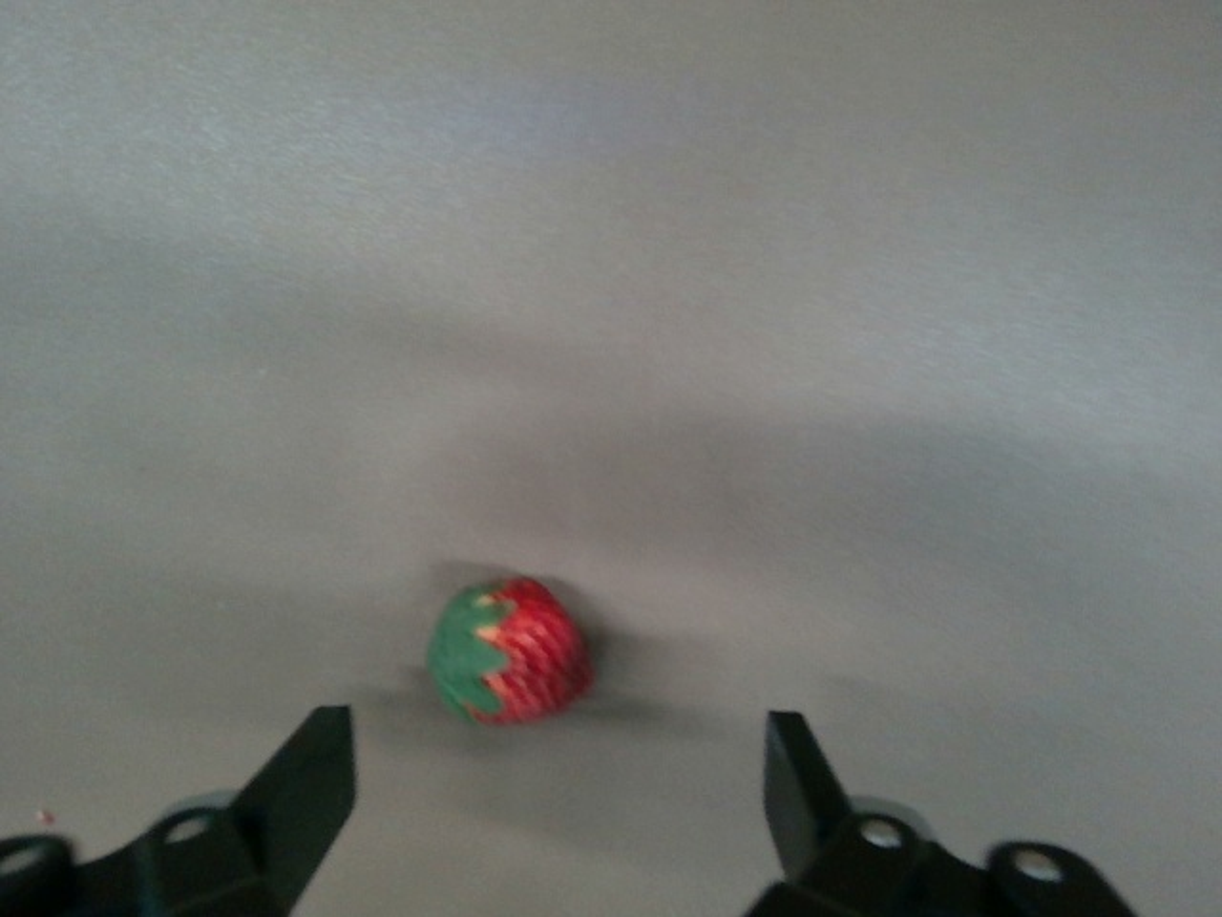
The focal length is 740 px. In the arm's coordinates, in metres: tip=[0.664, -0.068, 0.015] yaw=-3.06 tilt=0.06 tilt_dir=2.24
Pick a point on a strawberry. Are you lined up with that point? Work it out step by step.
Strawberry: pixel (506, 650)
Spot straight below the gripper: (567, 718)
Offset right in the picture ~ -0.011 m
Offset up in the picture ~ 0.021 m
Picture right, in the arm's axes = (cos(yaw), sin(yaw)) = (cos(-3.06), sin(-3.06)) = (-0.997, -0.082)
Picture up, in the arm's axes = (-sin(yaw), cos(yaw)) = (0.082, -0.997)
Move = offset right * picture right + offset up * picture up = -0.011 * (-0.997, -0.082) + 0.021 * (0.082, -0.997) = (0.013, -0.020) m
Target = tip + move = (0.664, -0.068) + (0.013, -0.020) = (0.677, -0.088) m
Length of the move = sqrt(0.013**2 + (-0.020)**2) = 0.024 m
Lined up (within 0.02 m)? 0.024 >= 0.02, so no
